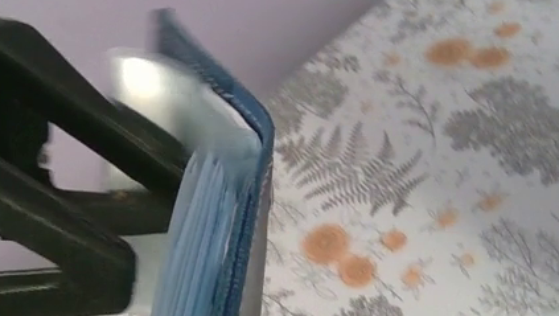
Prompt: I'd like the distance from the camera to the surface at 45,4.
Options: 7 inches | 20 inches | 12 inches
Response: 20 inches

Prompt: camera to the surface at 455,79 distance pls
Options: 41 inches | 23 inches
Response: 23 inches

Prompt: If I'm looking through this camera, how far away is the surface at 272,109?
Options: 41 inches | 25 inches
Response: 25 inches

Prompt: Is the surface at 316,165 in front of the surface at 325,282, as seen from the camera?
Options: No | Yes
Response: No

Prompt: How far is the surface at 443,160 from where the picture was taken?
Options: 14 inches | 29 inches | 10 inches | 20 inches
Response: 20 inches

Prompt: what depth is the surface at 118,7 at
Options: 12 inches | 22 inches | 37 inches
Response: 22 inches

